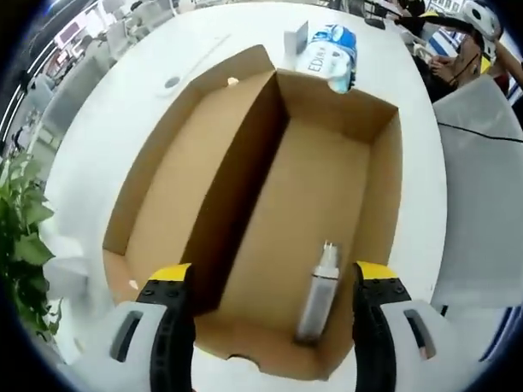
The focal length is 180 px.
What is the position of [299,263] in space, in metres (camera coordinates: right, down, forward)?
(0.044, 0.079, 0.198)

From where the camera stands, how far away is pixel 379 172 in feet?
0.576

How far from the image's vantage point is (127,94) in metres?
0.337

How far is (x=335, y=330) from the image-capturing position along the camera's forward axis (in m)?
0.132

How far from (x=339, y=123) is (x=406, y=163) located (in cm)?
13.4

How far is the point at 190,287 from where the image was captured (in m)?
0.089

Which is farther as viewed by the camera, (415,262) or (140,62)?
(140,62)

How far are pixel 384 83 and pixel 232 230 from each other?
1.355ft

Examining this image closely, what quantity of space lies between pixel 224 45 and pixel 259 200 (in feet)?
1.371

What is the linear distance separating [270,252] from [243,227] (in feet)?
0.143

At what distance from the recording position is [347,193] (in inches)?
8.37

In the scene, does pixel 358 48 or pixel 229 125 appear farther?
pixel 358 48

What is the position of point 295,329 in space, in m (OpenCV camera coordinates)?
(0.039, 0.164, 0.173)

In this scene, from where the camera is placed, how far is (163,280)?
86 millimetres

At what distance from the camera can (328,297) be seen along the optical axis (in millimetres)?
159

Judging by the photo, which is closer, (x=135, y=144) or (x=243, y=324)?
(x=243, y=324)

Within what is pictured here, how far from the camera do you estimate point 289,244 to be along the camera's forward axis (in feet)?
0.673

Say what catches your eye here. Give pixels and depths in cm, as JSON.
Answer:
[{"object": "silver tube", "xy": [317, 289], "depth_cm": 16.3}, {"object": "open shoe box", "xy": [270, 203], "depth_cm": 22.0}]
